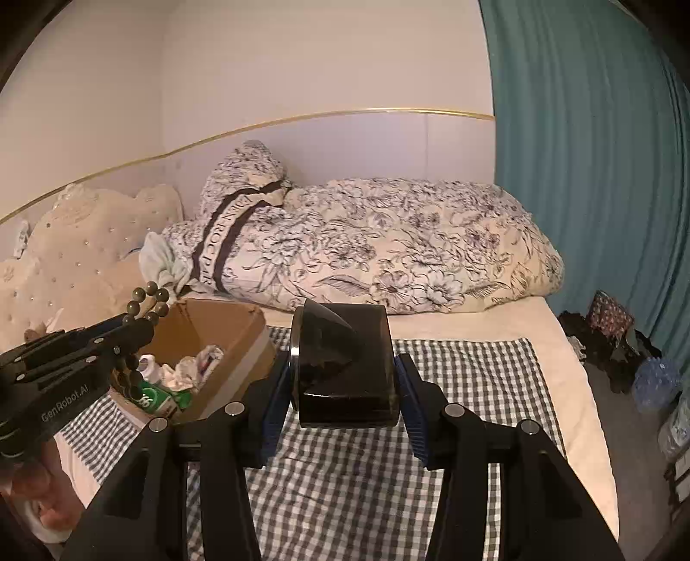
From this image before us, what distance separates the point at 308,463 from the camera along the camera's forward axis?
331 millimetres

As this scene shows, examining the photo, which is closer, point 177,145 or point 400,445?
point 400,445

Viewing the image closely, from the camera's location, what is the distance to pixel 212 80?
1.10 meters

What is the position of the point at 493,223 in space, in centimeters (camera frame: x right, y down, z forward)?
(42.2, -18.8, 65.8)

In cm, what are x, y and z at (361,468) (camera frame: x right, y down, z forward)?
(2.4, 25.6, 32.1)

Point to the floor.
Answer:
(619, 430)

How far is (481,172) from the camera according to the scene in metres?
1.04

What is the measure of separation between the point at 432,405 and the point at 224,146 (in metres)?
1.68

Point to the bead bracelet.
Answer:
[148, 302]

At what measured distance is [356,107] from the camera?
1044mm

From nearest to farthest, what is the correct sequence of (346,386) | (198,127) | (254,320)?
1. (346,386)
2. (254,320)
3. (198,127)

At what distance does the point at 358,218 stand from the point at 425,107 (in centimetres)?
73.4

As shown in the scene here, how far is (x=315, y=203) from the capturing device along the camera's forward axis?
0.81m

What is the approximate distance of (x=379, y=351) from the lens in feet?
0.40

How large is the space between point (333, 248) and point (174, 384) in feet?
1.55

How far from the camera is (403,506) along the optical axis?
259 mm

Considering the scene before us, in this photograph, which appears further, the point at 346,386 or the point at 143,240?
the point at 143,240

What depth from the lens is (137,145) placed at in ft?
3.86

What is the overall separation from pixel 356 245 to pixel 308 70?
1.06 m
